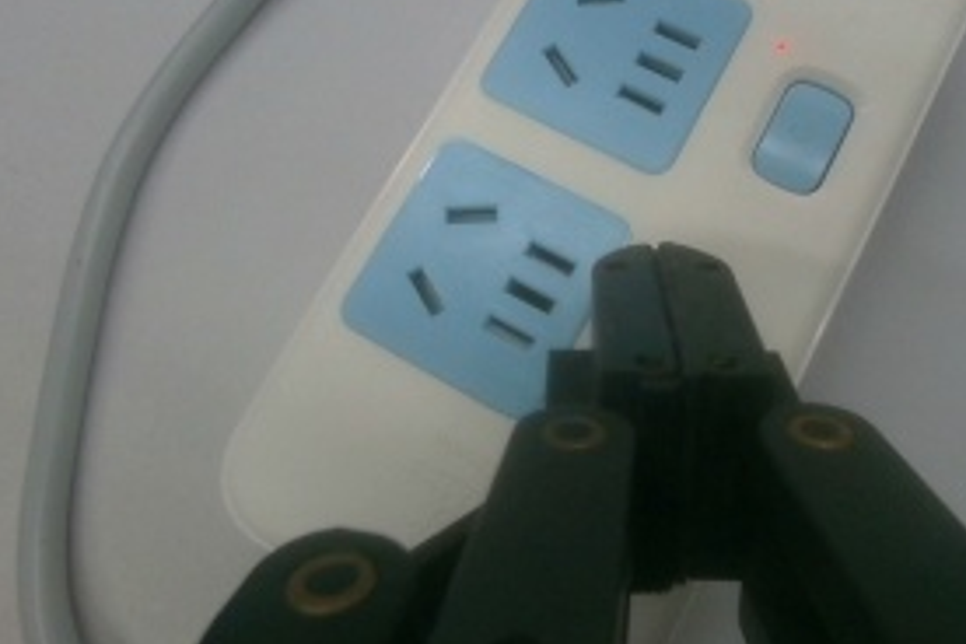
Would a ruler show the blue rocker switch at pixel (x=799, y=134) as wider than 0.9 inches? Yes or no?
no
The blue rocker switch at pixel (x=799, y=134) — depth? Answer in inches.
4.6 inches or so.
